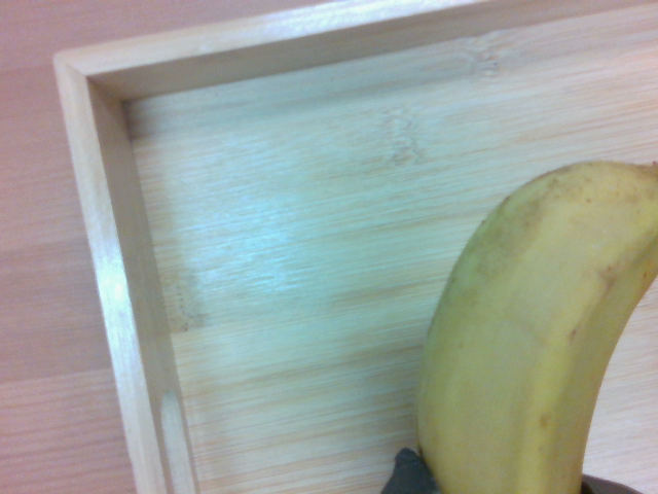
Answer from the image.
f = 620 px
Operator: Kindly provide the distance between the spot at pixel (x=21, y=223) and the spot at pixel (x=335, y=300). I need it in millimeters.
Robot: 91 millimeters
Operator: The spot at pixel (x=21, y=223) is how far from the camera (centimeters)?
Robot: 17.7 centimeters
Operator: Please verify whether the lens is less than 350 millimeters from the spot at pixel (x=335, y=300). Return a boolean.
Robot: true
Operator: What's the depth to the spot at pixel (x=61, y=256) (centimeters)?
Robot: 17.7 centimeters
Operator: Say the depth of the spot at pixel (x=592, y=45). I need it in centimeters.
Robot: 17.7 centimeters
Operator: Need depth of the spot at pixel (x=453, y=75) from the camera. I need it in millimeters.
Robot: 176 millimeters
